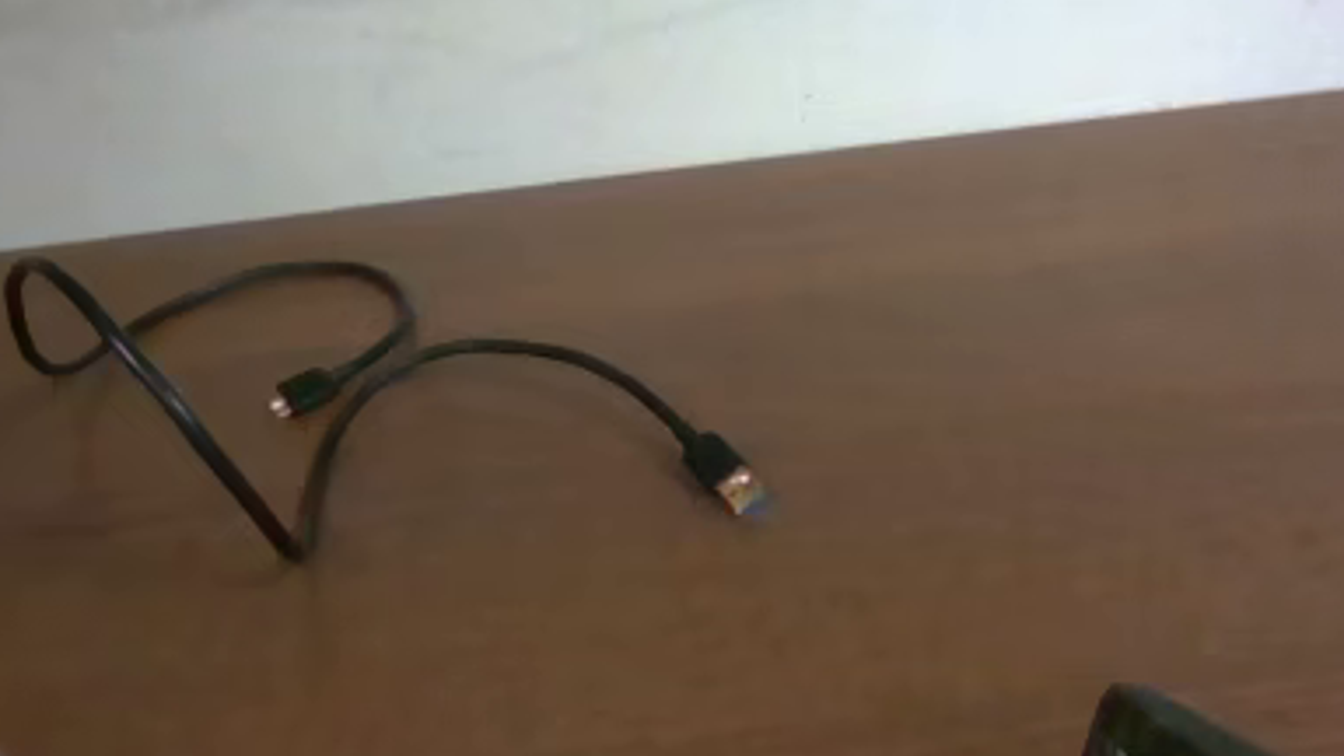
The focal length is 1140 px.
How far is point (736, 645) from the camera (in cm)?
32.6
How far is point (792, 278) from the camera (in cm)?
50.4
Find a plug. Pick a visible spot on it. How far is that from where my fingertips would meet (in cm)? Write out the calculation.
Where the fingertips would meet: at (549, 737), depth ≈ 9.5 cm
Plug: at (722, 474), depth ≈ 38.0 cm
Ahead = object depth − fingertip depth = 38.0 − 9.5 = 28.5 cm
Right of the fingertips ≈ 5.5 cm
Down from the fingertips ≈ 1.3 cm
Straight-line distance = √(ahead² + right² + down²) = √(28.5² + 5.5² + 1.3²) = 29.1 cm
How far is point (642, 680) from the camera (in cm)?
31.9
